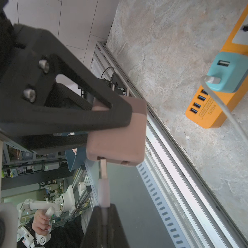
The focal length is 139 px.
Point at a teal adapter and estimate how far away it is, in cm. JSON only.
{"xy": [229, 73], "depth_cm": 16.7}
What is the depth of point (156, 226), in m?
0.37
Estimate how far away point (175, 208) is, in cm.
31.5
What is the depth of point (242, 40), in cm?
18.4
